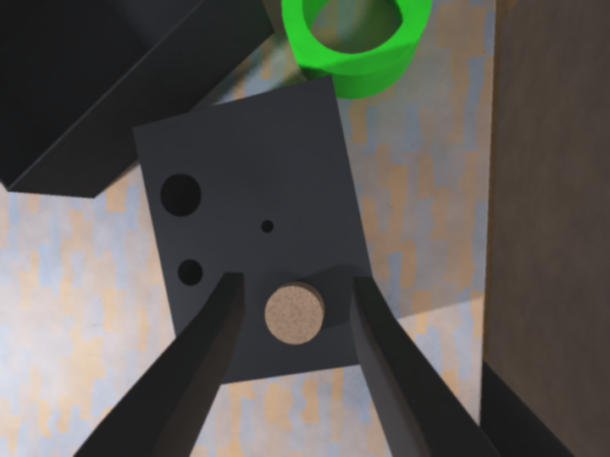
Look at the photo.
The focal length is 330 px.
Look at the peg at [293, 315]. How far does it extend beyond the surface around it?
0.015 metres

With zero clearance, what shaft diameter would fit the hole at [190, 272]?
0.018 metres

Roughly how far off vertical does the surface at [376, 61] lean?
90 degrees

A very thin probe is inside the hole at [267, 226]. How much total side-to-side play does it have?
0.009 metres

